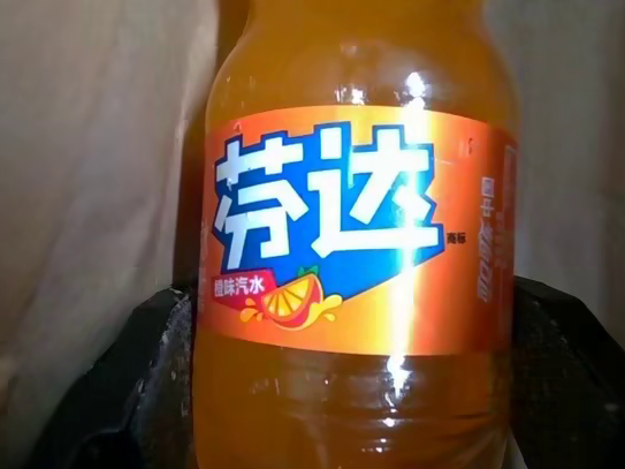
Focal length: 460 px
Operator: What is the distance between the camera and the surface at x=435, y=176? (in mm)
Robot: The camera is separated from the surface at x=435, y=176 by 73 millimeters.
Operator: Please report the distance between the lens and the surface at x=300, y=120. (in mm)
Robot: The camera is separated from the surface at x=300, y=120 by 74 millimeters.
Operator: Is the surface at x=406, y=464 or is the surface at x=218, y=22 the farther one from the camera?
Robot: Comparing how far the surface at x=406, y=464 and the surface at x=218, y=22 are from the camera, the farther is the surface at x=218, y=22.
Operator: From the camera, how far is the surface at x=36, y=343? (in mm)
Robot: Seen from the camera, the surface at x=36, y=343 lies at a depth of 65 millimeters.
